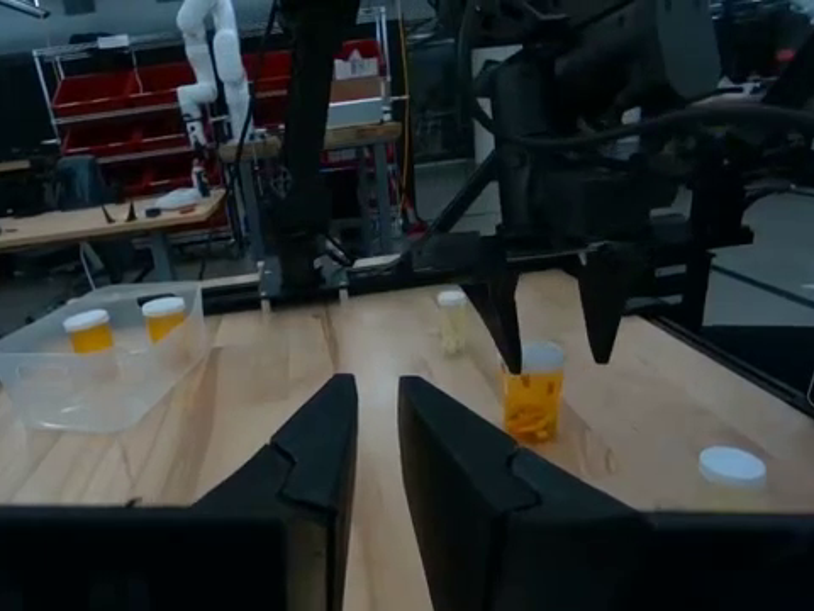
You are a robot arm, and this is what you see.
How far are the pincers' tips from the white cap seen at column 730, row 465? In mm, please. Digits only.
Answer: 247
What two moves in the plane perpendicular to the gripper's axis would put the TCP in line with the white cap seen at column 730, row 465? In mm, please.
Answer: right 182, then down 107
